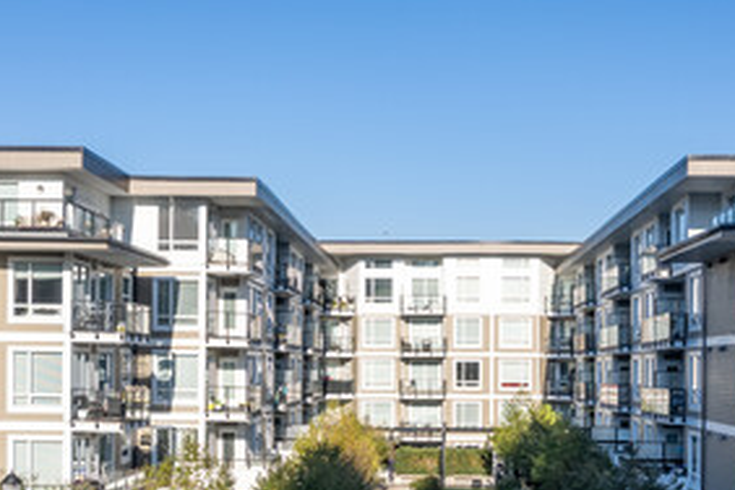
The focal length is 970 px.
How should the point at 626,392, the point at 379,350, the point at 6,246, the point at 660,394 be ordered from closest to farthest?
the point at 6,246 < the point at 660,394 < the point at 626,392 < the point at 379,350

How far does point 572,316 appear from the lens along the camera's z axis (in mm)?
59902

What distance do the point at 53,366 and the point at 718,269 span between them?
2122 centimetres

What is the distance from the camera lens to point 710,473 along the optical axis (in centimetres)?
3050

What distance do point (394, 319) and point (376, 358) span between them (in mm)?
2803

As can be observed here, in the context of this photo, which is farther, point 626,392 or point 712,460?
point 626,392

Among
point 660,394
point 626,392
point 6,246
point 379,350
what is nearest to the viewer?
point 6,246

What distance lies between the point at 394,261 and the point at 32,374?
3546 cm

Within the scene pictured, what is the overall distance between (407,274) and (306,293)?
11.4m

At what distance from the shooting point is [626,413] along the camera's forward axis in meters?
42.7

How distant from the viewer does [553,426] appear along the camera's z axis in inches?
1699

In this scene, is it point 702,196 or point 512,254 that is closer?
point 702,196

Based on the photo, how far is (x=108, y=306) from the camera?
32040 mm

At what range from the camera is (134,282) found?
120 ft

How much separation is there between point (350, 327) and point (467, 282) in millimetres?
8143

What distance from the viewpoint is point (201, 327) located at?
36702mm

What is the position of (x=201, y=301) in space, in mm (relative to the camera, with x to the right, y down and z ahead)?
(-6245, 2171, 36802)

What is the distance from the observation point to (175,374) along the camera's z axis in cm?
3679

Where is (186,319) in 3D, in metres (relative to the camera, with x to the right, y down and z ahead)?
(-6.88, 2.88, 36.96)

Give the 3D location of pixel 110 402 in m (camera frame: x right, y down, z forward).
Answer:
(-8.49, 5.25, 31.95)

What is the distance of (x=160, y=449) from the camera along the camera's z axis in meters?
36.1

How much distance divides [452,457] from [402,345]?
7933 mm
